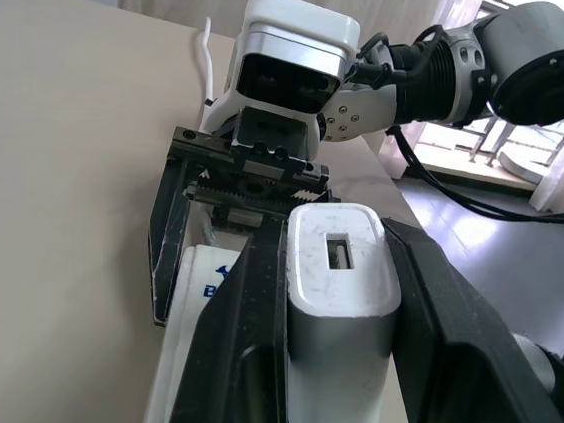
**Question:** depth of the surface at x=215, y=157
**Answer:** 17.5cm

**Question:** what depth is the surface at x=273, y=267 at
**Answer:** 7.4cm

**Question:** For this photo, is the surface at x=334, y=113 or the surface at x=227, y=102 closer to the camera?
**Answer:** The surface at x=227, y=102

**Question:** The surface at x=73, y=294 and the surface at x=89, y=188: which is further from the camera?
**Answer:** The surface at x=89, y=188

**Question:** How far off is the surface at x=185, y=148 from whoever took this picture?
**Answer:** 17.2cm

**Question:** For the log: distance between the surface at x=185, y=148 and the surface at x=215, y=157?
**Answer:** 1.3cm

